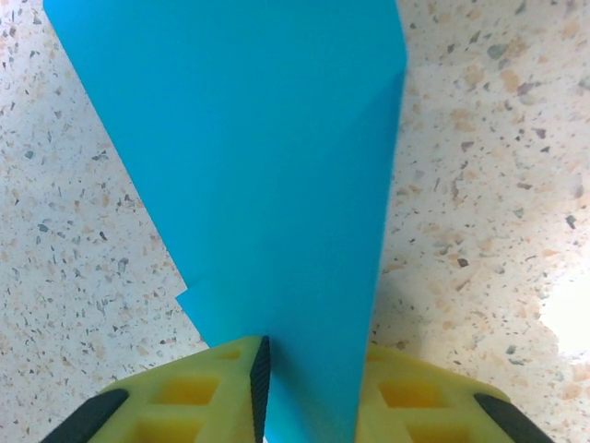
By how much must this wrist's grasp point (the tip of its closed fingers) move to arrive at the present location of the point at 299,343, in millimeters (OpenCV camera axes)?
(0, -1, 4)

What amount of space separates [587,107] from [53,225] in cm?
15.7

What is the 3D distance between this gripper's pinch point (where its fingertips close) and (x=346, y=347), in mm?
18

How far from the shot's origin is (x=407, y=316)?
0.087 meters

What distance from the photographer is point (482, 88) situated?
0.074 metres

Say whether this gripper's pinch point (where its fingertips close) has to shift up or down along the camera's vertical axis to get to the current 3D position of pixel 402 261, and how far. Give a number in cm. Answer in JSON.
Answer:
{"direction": "up", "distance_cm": 2.5}

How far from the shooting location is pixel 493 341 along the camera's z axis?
0.265ft

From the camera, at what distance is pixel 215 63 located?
0.311ft

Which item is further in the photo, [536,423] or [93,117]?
[93,117]

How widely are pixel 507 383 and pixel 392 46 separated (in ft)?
0.263

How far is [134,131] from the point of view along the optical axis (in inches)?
4.24

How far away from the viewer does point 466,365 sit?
0.275ft

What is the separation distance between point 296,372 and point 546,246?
0.218 ft

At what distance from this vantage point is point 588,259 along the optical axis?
0.236 feet

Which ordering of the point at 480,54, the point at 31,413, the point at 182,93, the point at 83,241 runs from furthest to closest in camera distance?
1. the point at 31,413
2. the point at 83,241
3. the point at 182,93
4. the point at 480,54

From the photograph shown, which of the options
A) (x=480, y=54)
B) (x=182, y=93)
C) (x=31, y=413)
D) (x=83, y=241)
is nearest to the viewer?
(x=480, y=54)

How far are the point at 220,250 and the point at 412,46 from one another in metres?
0.071

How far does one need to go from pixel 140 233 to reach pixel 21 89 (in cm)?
6.8

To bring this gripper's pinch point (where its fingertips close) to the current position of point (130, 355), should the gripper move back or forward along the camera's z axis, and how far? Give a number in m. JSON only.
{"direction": "forward", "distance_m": 0.031}

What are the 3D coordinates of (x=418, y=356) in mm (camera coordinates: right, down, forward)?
(30, 33, 88)

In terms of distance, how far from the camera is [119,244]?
0.117 m

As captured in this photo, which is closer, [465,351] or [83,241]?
[465,351]

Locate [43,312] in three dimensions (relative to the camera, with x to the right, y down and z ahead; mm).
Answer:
(-97, 35, 138)

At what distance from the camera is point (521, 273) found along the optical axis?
3.02 inches

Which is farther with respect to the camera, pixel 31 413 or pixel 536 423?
pixel 31 413

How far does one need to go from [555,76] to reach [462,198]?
0.094ft

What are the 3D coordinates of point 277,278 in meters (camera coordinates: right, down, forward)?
(-0.005, 0.016, 0.098)
